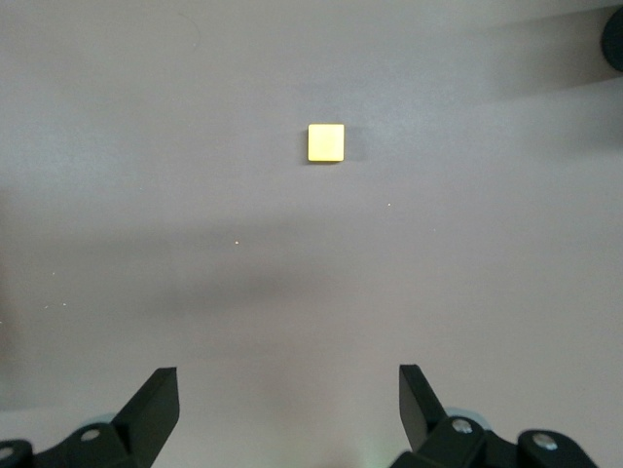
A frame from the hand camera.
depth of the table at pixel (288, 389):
64.6 cm
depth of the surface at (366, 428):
65.6 cm
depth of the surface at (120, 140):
57.7 cm
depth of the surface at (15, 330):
63.9 cm
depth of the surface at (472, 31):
53.6 cm
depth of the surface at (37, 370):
65.2 cm
